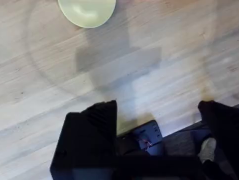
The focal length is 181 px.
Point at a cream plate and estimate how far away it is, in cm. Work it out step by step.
Location: (87, 11)
Edges: (63, 14), (112, 14)
Apparent span = 112 − 63 = 49 px
True span ≈ 10.0 cm
Distance from the camera = focal length × true span ÷ apparent span = 181 × 10.0 ÷ 49 = 36.9 cm
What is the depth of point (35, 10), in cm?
36.3
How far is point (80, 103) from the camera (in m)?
0.452
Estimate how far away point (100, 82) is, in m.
0.439
